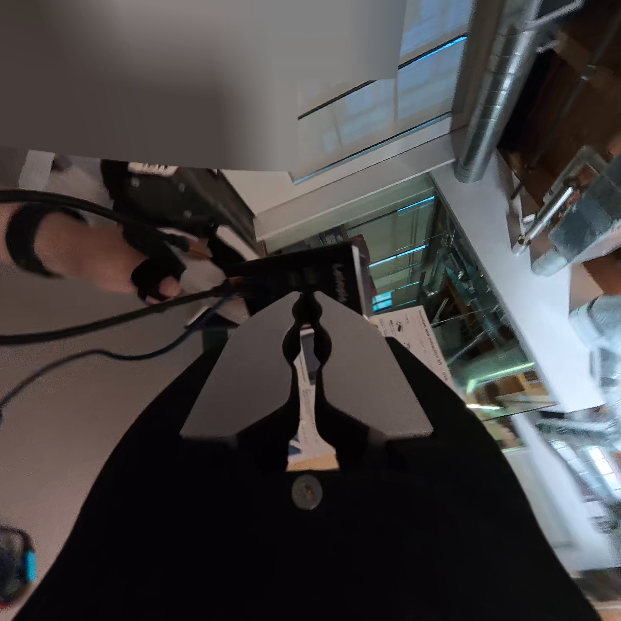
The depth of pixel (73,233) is 8.7 in.
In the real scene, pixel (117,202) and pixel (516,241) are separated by 137.0 in, point to point.
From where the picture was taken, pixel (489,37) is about 94.6 in away.
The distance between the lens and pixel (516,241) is 107.2 in.
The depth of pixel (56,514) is 12.4 in.
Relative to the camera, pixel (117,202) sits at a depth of 7.4 in.
